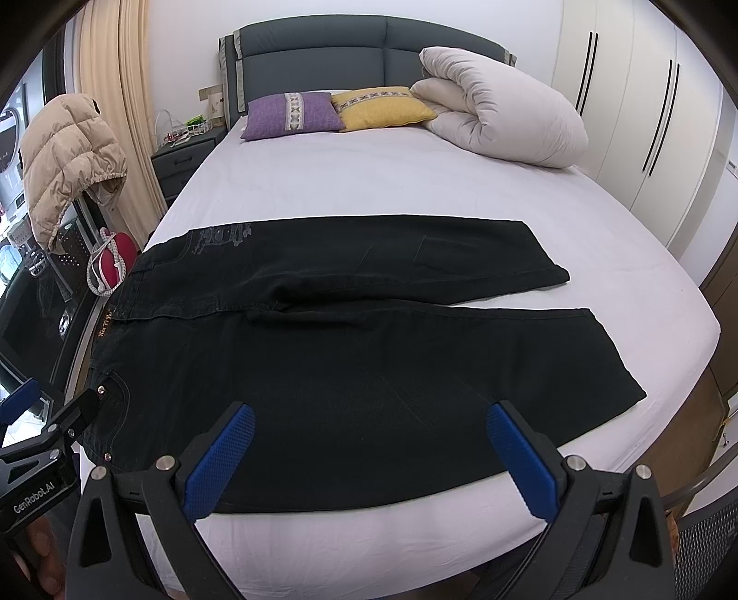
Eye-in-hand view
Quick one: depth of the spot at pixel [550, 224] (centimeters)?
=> 57.4 cm
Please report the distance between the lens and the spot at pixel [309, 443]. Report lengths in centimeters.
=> 22.8 cm
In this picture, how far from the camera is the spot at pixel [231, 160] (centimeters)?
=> 76.7 cm
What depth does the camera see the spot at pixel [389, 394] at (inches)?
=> 10.6 in
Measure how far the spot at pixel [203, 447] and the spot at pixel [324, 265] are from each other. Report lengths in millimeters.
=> 338 mm
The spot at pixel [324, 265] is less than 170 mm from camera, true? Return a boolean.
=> false
